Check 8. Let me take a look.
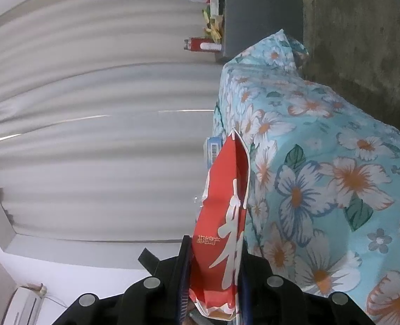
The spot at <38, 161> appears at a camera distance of 1.3m.
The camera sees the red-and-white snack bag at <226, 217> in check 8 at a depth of 0.1m.
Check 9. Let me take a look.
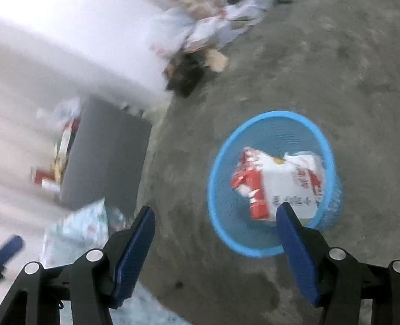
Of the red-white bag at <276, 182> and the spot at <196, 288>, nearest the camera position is the red-white bag at <276, 182>.
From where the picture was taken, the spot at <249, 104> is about 0.8m away.
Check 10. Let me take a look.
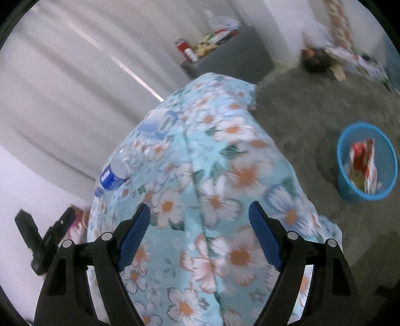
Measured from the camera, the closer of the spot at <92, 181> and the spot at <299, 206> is the spot at <299, 206>.
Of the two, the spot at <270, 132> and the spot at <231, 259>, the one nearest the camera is the spot at <231, 259>.
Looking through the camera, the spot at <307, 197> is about 0.5m away.
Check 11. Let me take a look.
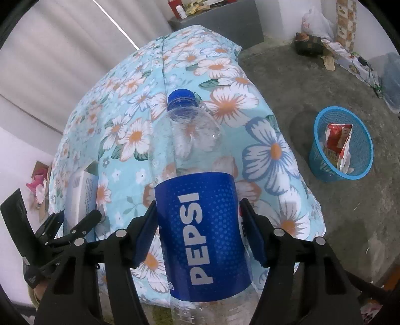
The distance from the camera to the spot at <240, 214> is 0.1m.
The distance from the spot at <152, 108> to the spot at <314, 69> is 1.0m.
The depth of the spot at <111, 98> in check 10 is 1.0m.
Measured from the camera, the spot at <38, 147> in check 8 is 1.3m away.
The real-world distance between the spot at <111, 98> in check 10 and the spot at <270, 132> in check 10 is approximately 1.1m.
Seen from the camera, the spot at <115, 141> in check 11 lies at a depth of 0.2m.
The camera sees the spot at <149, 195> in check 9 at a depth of 1.1m.
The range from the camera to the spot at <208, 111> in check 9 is 0.9m.
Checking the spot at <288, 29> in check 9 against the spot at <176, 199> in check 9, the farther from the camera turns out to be the spot at <176, 199> in check 9.
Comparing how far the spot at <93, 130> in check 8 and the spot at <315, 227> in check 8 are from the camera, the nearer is the spot at <315, 227> in check 8.
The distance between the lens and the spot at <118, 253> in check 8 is 1.6m.
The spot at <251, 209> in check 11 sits 0.1m from the camera.
